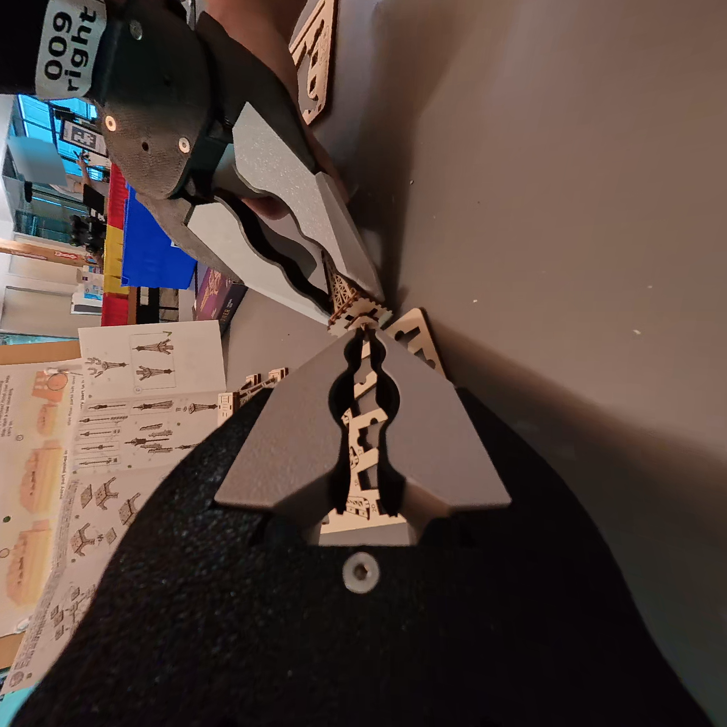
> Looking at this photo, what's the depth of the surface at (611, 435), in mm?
Roughly 89 mm from the viewpoint.
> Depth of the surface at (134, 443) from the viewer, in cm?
The camera is 34.9 cm from the surface at (134, 443).
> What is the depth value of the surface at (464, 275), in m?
Its depth is about 0.129 m.
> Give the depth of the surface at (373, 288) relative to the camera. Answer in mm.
About 154 mm from the camera.
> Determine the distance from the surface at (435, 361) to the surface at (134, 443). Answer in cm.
It's about 37.4 cm.
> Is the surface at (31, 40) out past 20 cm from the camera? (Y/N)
N
